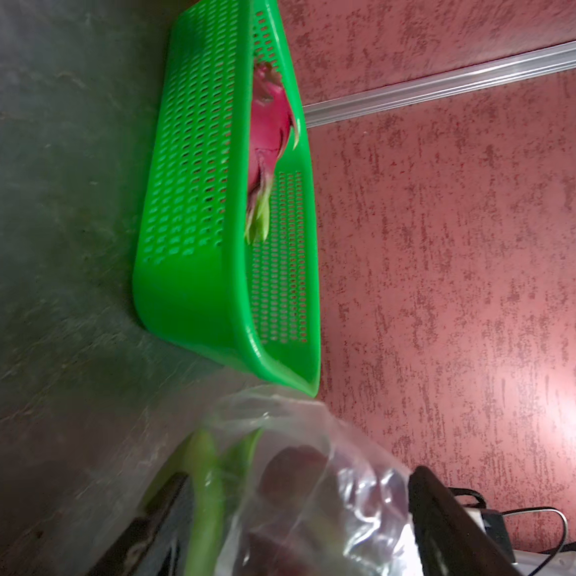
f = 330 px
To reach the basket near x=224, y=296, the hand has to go left.
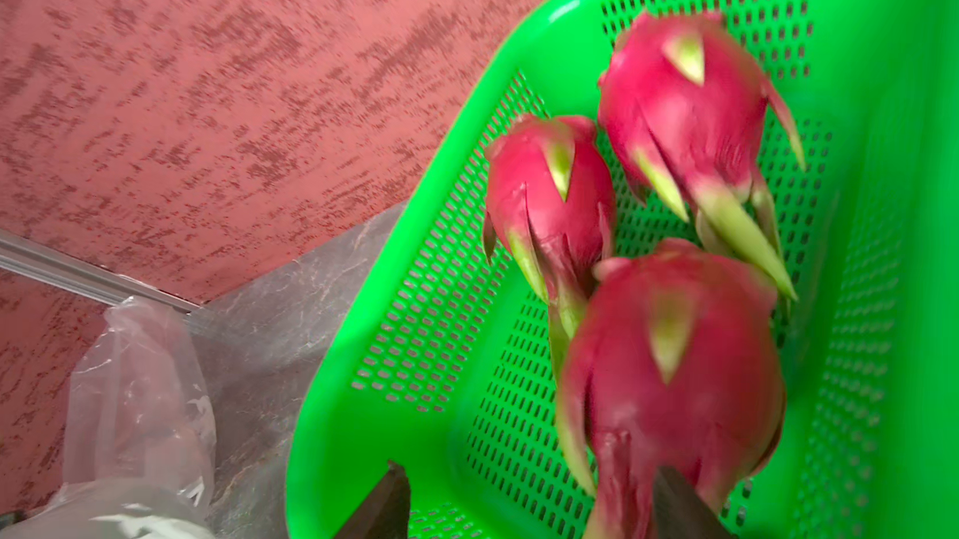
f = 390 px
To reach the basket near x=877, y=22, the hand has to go right.
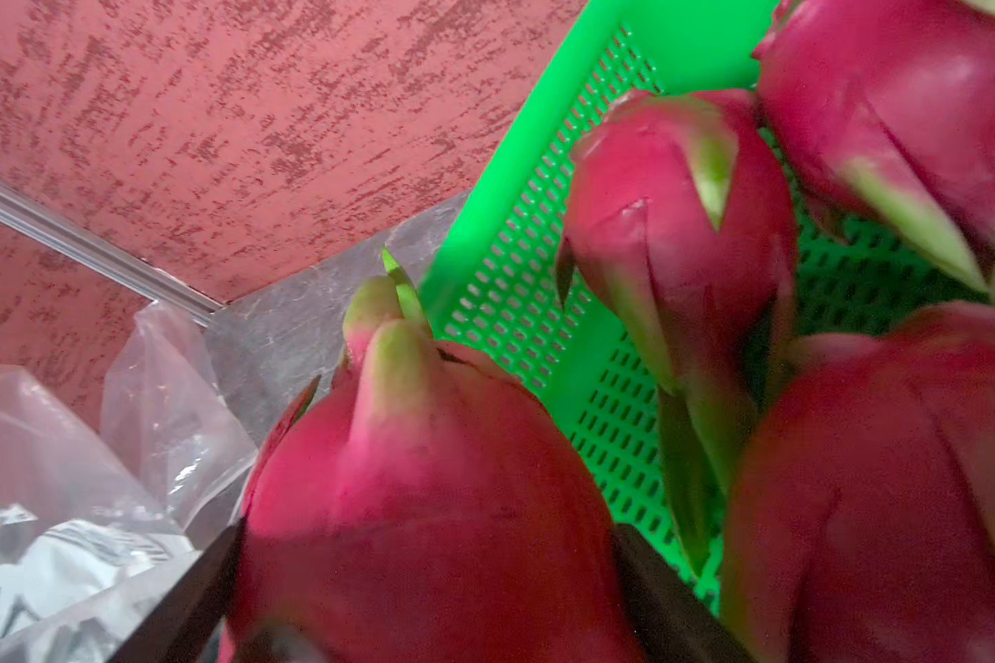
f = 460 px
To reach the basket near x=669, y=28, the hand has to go right.
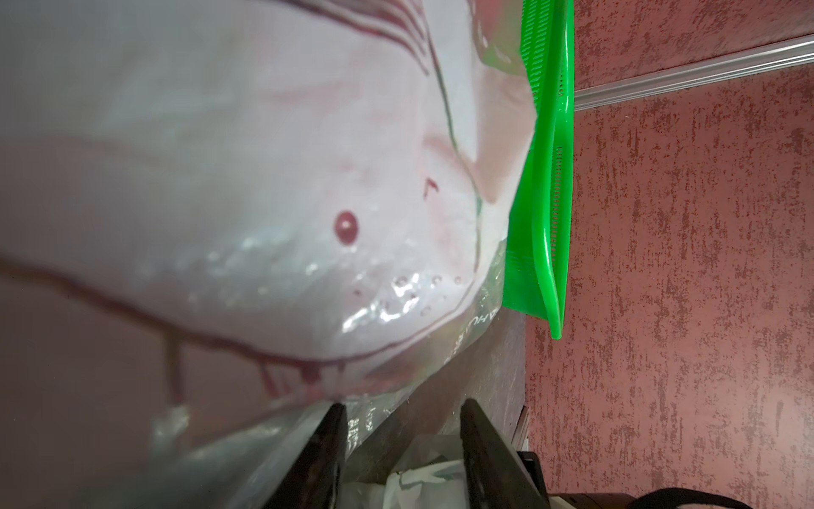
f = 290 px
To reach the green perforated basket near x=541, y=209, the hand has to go right.
